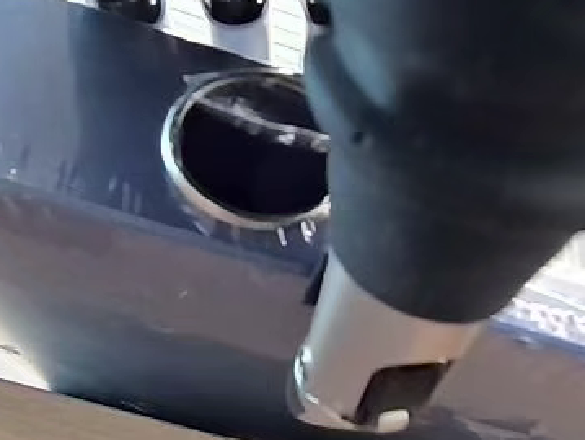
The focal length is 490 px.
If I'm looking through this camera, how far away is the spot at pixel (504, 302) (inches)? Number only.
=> 2.8
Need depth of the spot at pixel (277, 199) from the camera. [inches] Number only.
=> 3.9
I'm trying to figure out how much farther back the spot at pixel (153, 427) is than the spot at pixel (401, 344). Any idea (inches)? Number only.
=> 1.4
